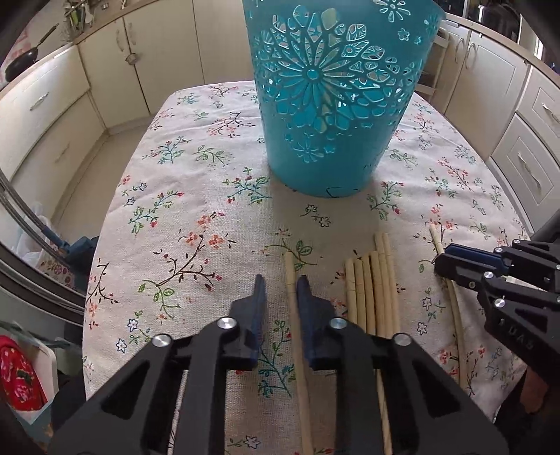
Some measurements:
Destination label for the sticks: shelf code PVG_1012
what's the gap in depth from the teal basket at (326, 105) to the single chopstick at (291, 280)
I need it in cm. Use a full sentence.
Relative to the camera, the single chopstick at (291, 280) is deeper than the teal basket at (326, 105) by 3.3 cm.
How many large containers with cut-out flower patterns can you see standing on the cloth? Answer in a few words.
Just one container.
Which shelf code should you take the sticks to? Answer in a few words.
Shelf code PVG_1012
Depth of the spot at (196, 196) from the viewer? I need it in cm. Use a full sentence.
The spot at (196, 196) has a depth from the camera of 16.6 cm.
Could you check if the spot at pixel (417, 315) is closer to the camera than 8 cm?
No
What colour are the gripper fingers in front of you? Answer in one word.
Black
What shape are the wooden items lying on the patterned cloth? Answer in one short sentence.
They are long, thin, straight sticks.
